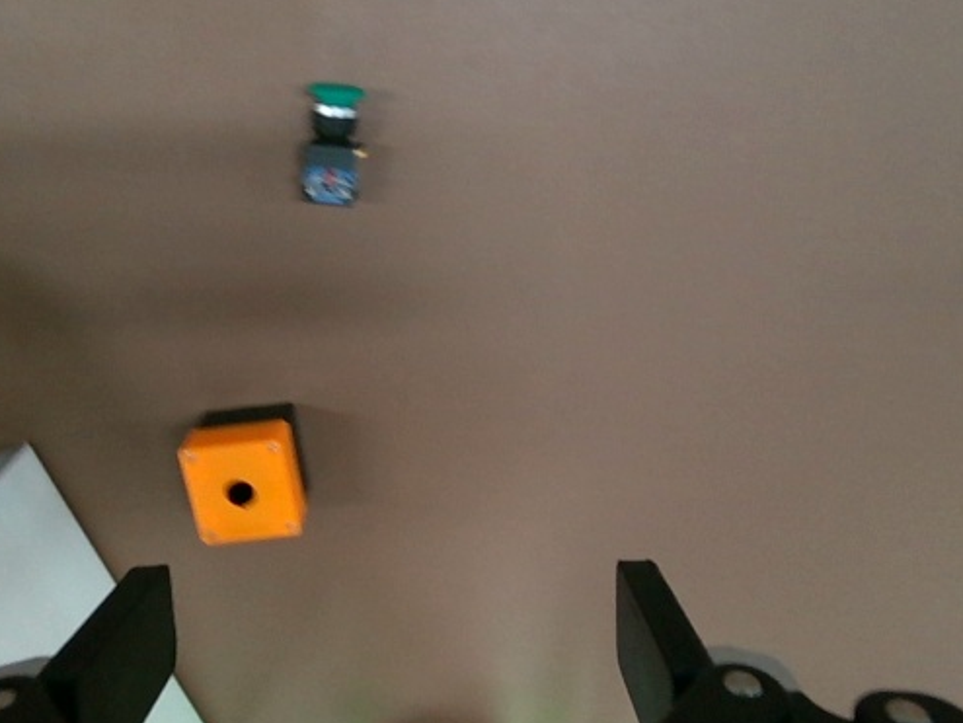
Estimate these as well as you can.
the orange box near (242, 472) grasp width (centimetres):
8.2
